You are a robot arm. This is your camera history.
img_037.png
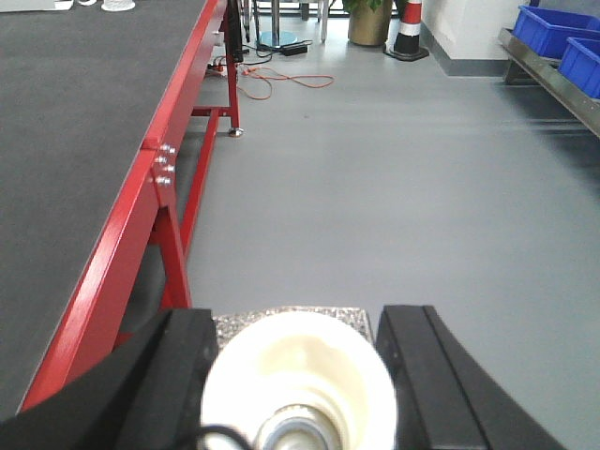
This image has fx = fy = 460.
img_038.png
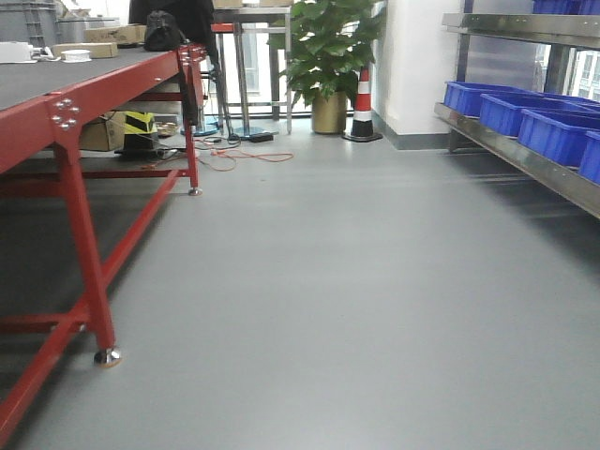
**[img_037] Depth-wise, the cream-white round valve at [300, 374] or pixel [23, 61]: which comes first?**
the cream-white round valve at [300, 374]

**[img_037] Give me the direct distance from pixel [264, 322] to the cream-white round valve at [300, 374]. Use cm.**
2.0 cm

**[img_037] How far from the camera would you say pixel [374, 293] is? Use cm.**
158.2 cm

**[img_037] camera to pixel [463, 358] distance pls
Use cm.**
10.3 cm

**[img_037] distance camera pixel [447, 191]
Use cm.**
204.4 cm

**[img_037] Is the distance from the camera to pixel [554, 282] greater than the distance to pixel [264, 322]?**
yes

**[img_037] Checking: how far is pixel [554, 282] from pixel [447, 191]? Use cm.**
56.3 cm

